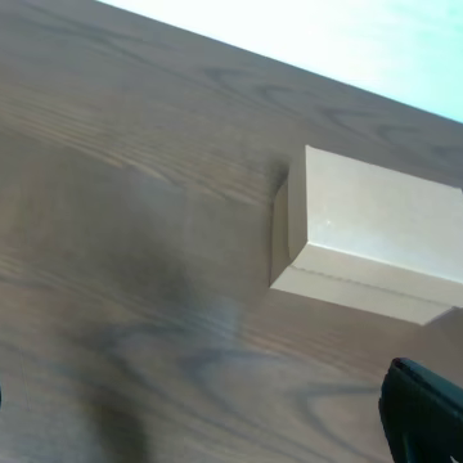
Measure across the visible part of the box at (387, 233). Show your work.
Real span ≈ 15.8 cm
Edge pixels: (368, 310), (402, 174)
Span in the image = √((402 - 368)² + (310 - 174)²) = 140 px
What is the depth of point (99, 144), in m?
0.54
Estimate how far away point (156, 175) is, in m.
0.53
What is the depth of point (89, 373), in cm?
38.2
